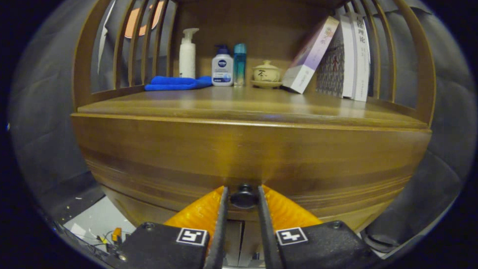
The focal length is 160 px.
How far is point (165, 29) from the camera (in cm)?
37.3
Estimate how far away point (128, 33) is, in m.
0.617
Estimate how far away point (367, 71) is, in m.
0.258
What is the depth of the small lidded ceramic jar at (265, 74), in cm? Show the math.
Real size ~ 7.4 cm
Opposite edges: (252, 74), (281, 74)
Size in the image = 281 - 252 = 29 px
Distance from the camera = focal length * real size / size in the image = 160 * 7.4 / 29 = 40.8 cm
